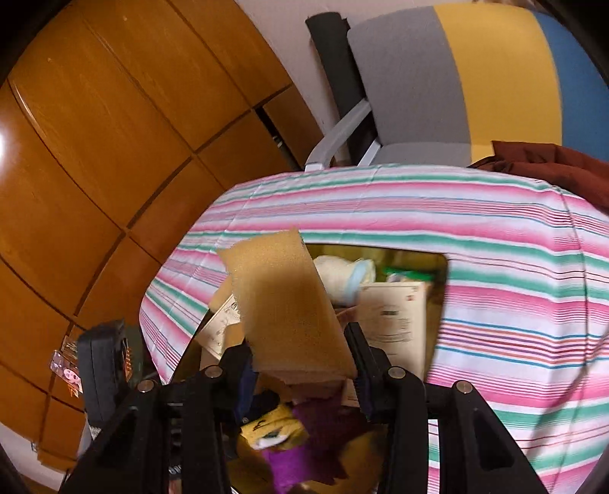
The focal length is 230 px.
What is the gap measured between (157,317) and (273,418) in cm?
44.5

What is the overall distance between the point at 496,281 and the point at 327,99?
1308 millimetres

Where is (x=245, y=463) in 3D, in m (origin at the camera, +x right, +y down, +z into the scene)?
(-0.065, 0.224, 0.189)

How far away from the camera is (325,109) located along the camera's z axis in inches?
44.97

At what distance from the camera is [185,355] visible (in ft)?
0.91

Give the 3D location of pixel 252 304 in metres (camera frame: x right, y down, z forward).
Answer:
(-0.022, 0.017, 0.101)

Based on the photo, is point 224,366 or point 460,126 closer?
point 224,366

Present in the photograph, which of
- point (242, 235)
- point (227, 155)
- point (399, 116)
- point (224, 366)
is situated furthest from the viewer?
point (227, 155)

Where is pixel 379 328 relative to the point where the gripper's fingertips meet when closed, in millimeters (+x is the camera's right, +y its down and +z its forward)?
(53, 8, 27)

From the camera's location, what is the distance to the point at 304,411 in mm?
182

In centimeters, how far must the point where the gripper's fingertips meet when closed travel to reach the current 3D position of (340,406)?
9.7

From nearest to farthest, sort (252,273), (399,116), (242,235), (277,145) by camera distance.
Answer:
(252,273), (242,235), (399,116), (277,145)

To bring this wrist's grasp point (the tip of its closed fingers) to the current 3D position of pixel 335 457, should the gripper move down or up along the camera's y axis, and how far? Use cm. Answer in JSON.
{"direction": "down", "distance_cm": 13.6}

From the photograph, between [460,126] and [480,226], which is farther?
[460,126]

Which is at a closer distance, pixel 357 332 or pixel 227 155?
pixel 357 332

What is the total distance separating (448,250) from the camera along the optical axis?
235mm

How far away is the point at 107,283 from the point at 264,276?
0.80 meters

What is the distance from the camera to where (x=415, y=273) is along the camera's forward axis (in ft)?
0.74

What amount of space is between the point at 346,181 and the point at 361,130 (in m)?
0.66

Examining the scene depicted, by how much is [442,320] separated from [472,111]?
76.5 centimetres

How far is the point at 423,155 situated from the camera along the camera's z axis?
0.67 metres

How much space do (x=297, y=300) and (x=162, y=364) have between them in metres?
0.42

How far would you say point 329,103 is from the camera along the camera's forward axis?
1.09m

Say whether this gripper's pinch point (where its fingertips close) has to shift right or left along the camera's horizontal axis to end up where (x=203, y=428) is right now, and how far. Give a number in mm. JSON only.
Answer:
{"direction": "left", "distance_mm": 28}

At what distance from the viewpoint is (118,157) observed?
0.54m

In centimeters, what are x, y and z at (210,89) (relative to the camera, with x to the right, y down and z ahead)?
(-39.1, -74.5, 71.7)

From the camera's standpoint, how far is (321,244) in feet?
0.93
